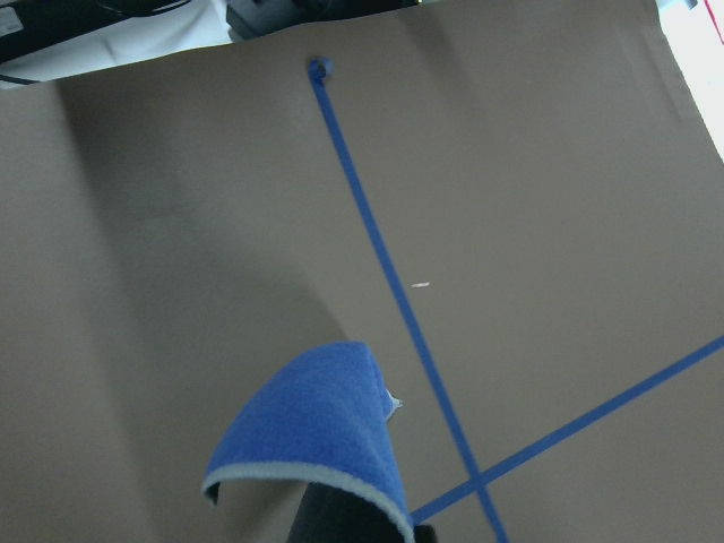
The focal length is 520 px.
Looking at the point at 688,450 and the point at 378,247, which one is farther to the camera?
the point at 688,450

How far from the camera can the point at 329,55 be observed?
0.444 metres

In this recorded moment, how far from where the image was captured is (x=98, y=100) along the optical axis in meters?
0.385

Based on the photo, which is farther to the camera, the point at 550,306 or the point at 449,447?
the point at 550,306

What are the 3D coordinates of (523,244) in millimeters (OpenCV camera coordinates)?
(142, -22, 466)

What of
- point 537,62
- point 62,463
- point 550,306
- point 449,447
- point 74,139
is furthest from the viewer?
point 537,62

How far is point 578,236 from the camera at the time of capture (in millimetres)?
484

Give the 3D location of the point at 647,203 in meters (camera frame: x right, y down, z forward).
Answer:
(0.279, -0.066, 0.513)

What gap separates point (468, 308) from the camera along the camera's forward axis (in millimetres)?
441

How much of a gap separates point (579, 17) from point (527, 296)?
0.982 ft

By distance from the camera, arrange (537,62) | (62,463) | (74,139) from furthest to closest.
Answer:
1. (537,62)
2. (74,139)
3. (62,463)

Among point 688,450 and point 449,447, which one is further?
point 688,450

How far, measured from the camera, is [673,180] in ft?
1.730

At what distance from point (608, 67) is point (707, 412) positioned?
0.350 m

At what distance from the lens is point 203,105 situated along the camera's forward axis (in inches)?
16.00

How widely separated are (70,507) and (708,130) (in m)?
0.669

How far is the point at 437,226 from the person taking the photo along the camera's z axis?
1.461 feet

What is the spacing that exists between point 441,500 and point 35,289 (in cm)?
33.2

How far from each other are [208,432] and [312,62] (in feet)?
0.997

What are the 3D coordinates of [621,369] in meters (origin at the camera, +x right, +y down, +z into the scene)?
(0.233, 0.090, 0.472)

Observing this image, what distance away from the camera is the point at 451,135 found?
465 mm

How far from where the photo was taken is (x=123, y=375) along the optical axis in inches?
14.16
